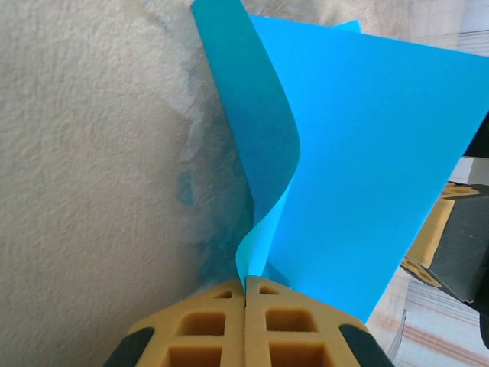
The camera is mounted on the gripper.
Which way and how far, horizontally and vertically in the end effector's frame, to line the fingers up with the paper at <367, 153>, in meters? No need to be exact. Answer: 0.04m to the right and 0.04m up.
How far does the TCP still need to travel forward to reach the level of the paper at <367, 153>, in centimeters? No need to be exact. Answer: Approximately 2cm.
